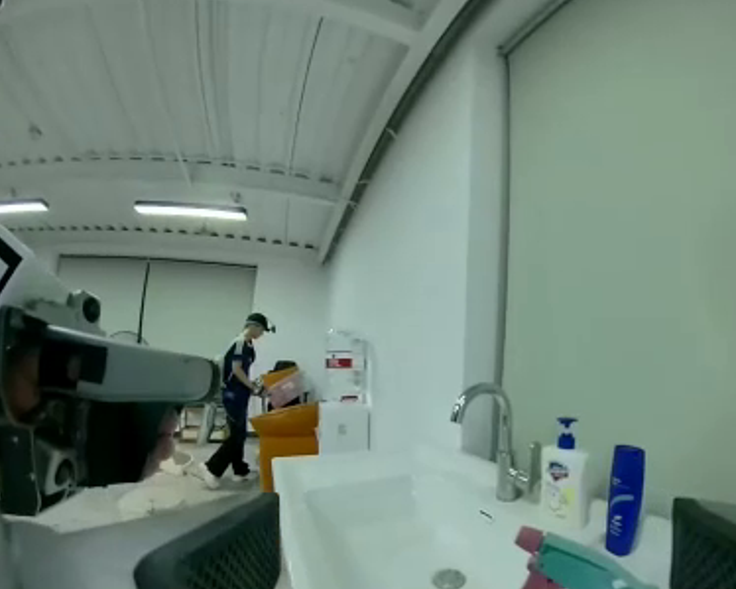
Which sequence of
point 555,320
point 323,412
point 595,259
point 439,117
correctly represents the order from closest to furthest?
point 595,259
point 555,320
point 439,117
point 323,412

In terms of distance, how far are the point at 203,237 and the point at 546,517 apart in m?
4.85

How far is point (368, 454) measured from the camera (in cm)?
84.3

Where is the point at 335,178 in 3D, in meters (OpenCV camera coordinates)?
(-0.335, -1.099, 2.936)

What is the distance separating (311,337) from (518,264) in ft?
12.34

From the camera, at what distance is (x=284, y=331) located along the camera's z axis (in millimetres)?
4267

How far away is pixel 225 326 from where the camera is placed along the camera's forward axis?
4.19 metres

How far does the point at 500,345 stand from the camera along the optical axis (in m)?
0.85

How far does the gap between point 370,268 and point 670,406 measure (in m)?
1.80

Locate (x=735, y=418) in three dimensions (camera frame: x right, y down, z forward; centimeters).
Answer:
(57.6, 17.4, 21.0)

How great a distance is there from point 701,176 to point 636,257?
8.74 inches

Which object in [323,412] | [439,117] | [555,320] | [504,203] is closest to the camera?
[555,320]

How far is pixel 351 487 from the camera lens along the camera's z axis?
66.4 centimetres

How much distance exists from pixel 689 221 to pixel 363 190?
2637 mm

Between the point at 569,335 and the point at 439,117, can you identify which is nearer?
the point at 569,335

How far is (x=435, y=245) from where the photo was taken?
43.38 inches

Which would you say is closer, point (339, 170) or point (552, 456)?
point (552, 456)

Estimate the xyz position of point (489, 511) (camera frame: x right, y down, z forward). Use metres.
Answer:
(0.217, 0.430, 0.455)

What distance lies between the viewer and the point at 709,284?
0.31 meters

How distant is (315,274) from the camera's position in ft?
14.91

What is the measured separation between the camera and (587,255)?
0.60m

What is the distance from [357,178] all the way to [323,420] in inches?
75.52

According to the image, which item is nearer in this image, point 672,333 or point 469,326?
point 672,333
